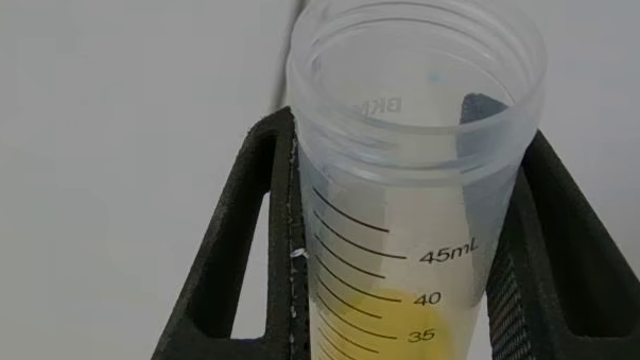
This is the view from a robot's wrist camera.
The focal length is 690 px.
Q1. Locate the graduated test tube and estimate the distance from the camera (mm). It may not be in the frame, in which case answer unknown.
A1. x=407, y=233, 98mm

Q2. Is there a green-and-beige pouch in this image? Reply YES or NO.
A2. NO

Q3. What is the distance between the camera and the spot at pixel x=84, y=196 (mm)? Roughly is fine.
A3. 323

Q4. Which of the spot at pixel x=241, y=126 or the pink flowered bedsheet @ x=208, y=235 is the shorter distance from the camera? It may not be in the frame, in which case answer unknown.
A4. unknown

